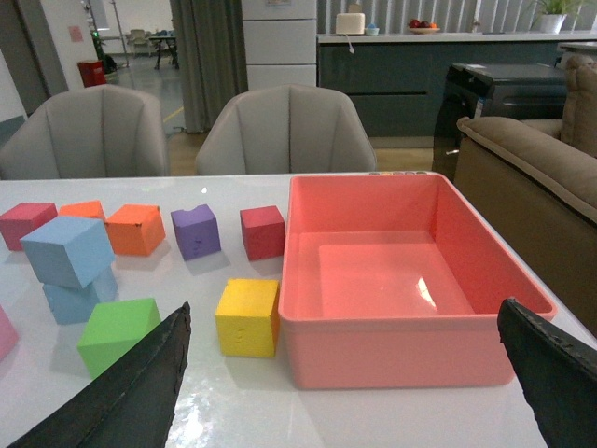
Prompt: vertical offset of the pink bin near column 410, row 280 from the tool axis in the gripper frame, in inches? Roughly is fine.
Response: down: 10 in

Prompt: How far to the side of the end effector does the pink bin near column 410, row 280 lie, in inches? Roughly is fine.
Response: right: 6 in

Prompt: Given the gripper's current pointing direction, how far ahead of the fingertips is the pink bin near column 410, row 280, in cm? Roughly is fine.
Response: about 34 cm

